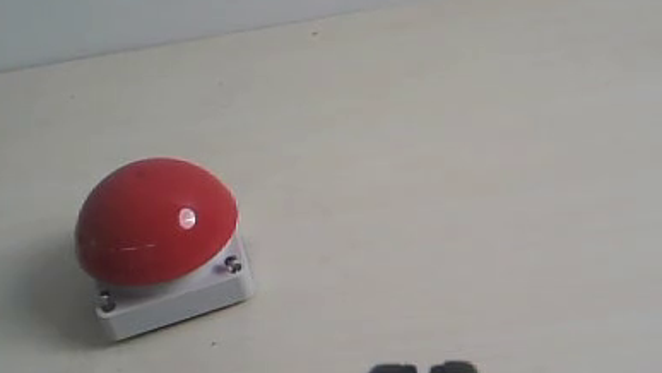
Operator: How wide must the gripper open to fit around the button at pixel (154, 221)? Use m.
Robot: I'd estimate 0.09 m.
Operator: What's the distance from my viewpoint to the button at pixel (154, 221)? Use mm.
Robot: Approximately 445 mm.
